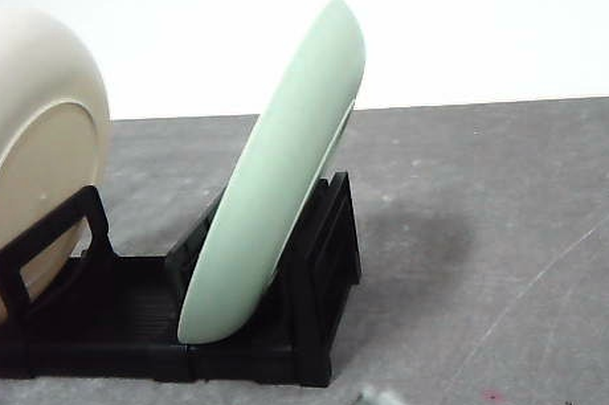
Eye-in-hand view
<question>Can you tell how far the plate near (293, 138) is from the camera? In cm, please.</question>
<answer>24.0 cm</answer>
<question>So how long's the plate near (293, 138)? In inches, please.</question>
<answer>6.8 in</answer>
